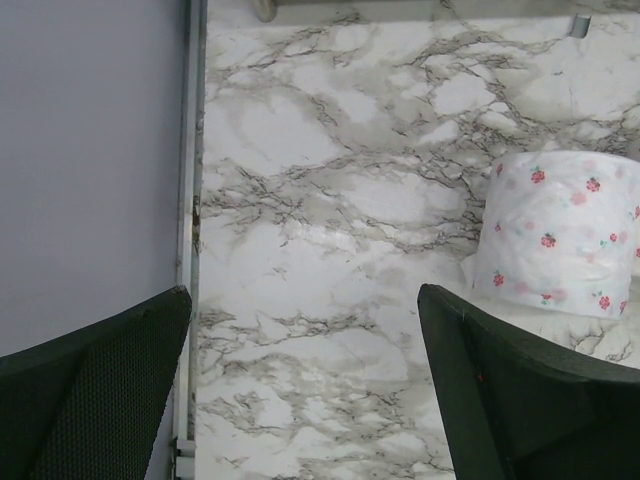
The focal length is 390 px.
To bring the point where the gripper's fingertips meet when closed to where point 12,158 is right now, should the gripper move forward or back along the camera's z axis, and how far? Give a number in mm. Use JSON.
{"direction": "forward", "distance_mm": 87}

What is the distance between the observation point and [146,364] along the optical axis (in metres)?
0.112

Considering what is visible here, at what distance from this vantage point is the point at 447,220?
0.380 metres

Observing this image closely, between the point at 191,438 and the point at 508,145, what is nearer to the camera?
the point at 508,145

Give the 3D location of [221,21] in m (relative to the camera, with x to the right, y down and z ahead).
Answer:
(-0.109, -0.239, 0.416)

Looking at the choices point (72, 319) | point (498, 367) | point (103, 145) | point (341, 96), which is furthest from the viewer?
point (341, 96)

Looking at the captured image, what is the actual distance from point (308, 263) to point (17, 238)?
23.4 cm

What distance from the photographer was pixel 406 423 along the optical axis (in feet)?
1.240

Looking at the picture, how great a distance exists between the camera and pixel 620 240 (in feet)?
0.893

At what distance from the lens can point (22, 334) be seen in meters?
0.248

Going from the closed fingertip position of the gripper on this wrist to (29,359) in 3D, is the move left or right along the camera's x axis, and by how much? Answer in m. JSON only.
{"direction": "left", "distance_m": 0.053}

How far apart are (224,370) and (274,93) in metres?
0.291

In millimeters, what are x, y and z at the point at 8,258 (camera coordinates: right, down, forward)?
(-192, 8, 236)

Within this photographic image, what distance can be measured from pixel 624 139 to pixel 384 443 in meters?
0.368

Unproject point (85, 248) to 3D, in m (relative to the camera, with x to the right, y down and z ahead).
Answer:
(-0.185, 0.002, 0.301)

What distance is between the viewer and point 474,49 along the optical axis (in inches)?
15.08

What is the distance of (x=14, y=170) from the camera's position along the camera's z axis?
0.238 metres

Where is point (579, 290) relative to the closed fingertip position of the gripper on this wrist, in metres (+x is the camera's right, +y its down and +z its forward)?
(0.184, 0.013, 0.119)

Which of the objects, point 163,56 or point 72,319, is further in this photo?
point 163,56

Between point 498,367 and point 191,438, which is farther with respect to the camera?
point 191,438

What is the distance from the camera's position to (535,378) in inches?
2.76

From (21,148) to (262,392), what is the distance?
28.9 centimetres

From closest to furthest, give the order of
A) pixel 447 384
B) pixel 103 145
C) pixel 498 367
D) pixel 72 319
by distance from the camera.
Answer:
pixel 498 367
pixel 447 384
pixel 72 319
pixel 103 145

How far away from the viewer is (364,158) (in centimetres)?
39.2

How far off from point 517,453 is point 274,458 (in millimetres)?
370

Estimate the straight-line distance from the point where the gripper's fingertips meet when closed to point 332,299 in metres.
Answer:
0.245

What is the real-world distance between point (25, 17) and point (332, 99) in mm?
250
